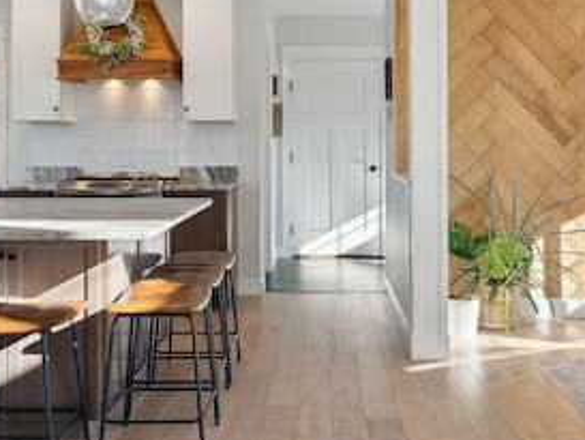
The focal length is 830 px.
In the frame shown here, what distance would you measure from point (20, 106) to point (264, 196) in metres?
1.95

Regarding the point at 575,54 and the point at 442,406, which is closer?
the point at 442,406

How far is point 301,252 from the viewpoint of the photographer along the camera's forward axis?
8.31 metres

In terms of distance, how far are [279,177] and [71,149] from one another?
2.30 m

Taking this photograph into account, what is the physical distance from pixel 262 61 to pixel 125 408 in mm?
3591

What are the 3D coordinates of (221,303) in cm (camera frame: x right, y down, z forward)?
(-34, 39, 401)

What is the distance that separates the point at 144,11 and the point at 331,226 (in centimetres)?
312

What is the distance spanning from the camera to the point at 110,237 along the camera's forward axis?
9.51ft

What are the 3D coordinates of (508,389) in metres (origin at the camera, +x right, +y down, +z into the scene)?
(1.03, 0.80, 3.99)

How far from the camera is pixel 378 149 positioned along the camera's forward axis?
26.7 ft

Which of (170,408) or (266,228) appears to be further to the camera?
(266,228)

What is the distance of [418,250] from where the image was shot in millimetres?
4537

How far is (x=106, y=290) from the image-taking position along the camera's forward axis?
11.1ft

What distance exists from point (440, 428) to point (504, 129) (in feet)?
8.49

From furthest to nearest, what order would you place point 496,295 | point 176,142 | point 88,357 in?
point 176,142 > point 496,295 > point 88,357

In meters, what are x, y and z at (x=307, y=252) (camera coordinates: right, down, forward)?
(0.15, 0.31, 8.30)

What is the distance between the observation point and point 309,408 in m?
3.72

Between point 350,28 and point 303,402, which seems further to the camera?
point 350,28

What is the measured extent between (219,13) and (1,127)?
1925 millimetres

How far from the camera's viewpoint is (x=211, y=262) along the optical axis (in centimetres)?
398

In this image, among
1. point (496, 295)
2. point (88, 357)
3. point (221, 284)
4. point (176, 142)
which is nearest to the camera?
point (88, 357)

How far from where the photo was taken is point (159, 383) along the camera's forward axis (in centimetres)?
396

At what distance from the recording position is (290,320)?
18.1 feet
